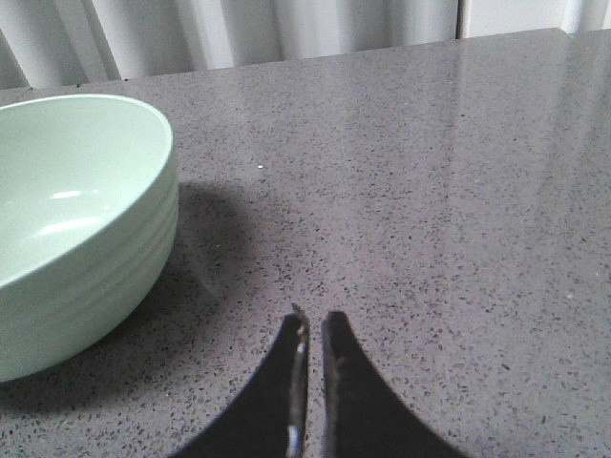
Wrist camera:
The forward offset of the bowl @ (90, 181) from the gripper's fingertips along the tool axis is 22.8 centimetres.
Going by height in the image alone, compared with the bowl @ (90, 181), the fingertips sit lower.
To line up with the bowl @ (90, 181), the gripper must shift left.
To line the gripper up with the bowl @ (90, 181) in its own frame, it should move 15.4 centimetres left and 2.2 centimetres down.
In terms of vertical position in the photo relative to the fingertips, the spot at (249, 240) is further up.
